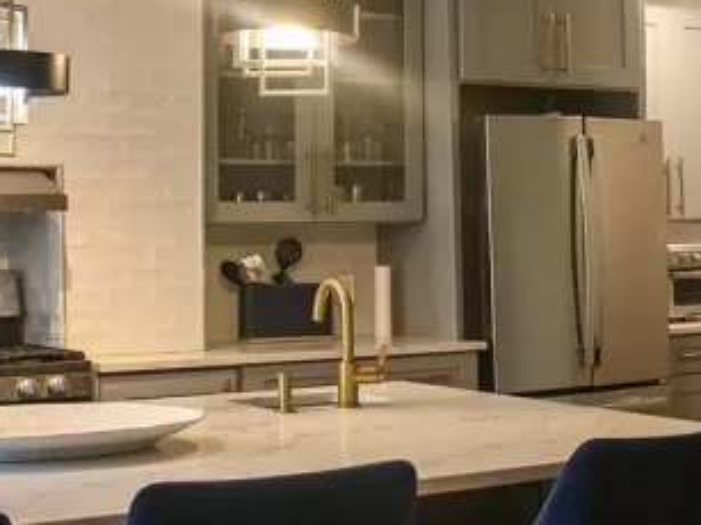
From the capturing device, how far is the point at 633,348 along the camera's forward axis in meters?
6.03

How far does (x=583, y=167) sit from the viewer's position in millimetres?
5898

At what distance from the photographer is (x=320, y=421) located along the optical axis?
129 inches

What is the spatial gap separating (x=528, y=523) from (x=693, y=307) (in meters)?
3.95

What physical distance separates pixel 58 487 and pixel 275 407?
1.12 meters

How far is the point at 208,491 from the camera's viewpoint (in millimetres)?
2164

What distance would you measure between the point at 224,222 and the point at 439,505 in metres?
2.65

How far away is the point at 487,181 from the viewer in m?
5.72

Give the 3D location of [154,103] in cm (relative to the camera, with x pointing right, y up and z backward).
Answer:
(-63, 51, -512)

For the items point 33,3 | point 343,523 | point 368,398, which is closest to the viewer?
point 343,523

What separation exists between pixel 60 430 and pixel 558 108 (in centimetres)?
396

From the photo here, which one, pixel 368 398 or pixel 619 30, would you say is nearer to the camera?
pixel 368 398

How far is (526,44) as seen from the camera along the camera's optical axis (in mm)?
5923

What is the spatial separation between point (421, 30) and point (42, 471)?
11.6 ft

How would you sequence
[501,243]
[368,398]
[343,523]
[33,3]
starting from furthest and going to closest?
[501,243] > [33,3] > [368,398] > [343,523]

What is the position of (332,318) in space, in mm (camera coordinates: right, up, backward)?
(-66, -207, -5887)

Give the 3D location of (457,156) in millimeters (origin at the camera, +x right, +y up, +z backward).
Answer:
(400, 396, -5862)

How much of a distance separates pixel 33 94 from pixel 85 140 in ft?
7.02

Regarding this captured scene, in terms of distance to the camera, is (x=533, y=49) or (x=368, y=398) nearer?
(x=368, y=398)

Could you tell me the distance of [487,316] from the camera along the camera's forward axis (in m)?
5.81

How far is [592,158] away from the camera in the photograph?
5937 mm

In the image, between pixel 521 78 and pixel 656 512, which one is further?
pixel 521 78

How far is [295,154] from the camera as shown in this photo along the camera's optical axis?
18.6ft
